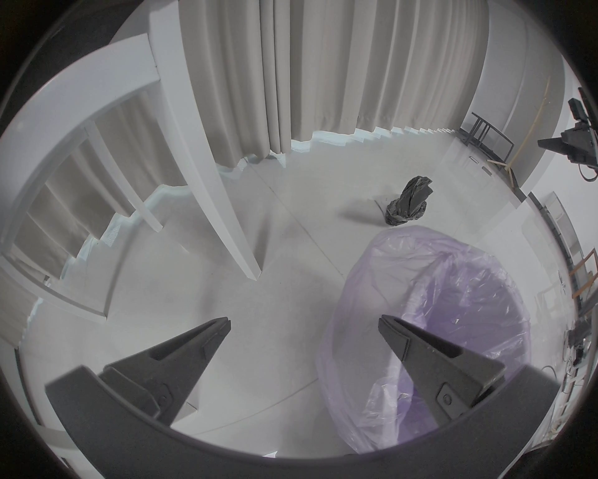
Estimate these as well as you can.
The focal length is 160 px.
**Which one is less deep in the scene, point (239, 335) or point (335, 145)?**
point (239, 335)

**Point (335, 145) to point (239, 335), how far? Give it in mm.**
850

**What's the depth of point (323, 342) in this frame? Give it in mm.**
284

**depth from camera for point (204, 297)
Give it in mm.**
325

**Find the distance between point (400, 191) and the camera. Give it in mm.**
543

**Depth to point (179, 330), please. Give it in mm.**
279

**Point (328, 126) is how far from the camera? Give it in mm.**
712

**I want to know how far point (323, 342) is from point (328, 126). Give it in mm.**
893

